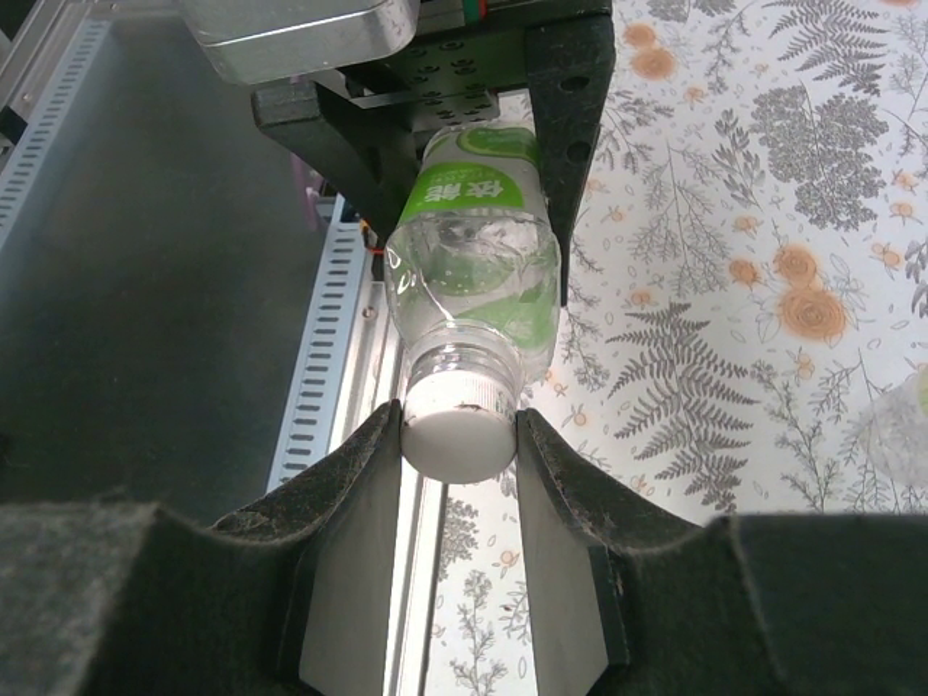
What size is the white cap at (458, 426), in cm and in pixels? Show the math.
Real size ≈ 2.9 cm
Edges: (458, 370), (458, 483)
Size in pixels = 483 - 370 = 113 px
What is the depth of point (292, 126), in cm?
15.9
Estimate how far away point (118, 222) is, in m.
0.545
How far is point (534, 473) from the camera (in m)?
0.108
